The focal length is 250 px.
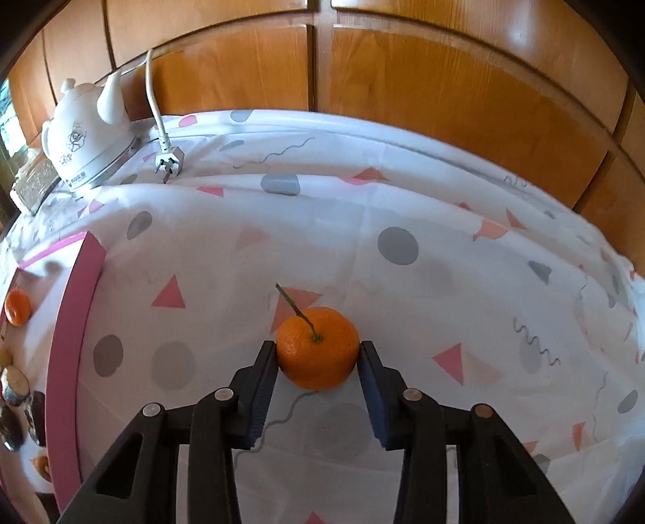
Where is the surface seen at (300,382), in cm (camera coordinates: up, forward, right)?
(-4.6, 10.7, -0.8)

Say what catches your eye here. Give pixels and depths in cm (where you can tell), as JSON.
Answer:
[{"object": "pink tray", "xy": [67, 347]}, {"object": "stem", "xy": [306, 319], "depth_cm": 10.9}]

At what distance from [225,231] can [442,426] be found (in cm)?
17.1

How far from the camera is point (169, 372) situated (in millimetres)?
117

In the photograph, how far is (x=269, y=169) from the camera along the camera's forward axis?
0.209 meters

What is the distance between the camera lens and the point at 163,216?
176 mm

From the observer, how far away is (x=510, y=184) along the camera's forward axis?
7.96 inches

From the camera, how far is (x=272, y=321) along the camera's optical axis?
139mm

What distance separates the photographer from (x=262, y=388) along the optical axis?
0.278 ft

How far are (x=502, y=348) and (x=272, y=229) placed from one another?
182 millimetres

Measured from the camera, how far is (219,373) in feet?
0.395

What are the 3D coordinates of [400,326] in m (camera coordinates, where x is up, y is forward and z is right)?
(-0.026, 0.138, 0.049)

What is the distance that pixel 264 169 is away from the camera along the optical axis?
20.9cm

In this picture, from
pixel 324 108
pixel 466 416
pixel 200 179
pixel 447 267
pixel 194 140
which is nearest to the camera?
pixel 466 416

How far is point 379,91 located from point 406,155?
8.2cm

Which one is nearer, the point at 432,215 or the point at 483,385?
the point at 483,385

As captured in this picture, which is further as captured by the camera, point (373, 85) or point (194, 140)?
point (194, 140)

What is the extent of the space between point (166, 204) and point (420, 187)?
8.73 inches
